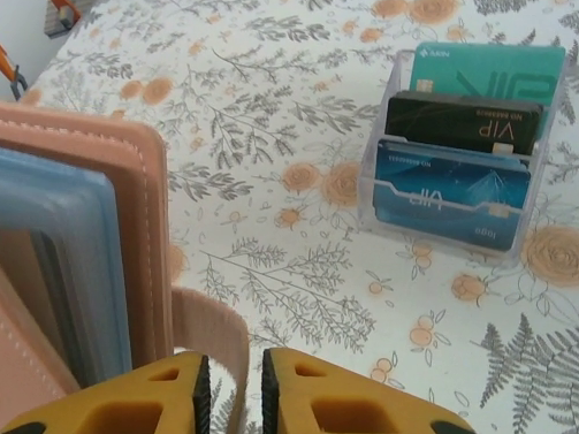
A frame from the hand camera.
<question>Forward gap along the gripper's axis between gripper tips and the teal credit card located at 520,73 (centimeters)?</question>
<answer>22.1 cm</answer>
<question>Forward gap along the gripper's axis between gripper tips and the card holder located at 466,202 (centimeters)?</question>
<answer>19.1 cm</answer>
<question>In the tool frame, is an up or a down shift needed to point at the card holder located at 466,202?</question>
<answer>down</answer>
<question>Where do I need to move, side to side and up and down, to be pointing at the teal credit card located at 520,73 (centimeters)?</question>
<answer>17.9 cm to the right; 2.3 cm up</answer>
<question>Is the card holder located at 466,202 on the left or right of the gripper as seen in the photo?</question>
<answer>right</answer>
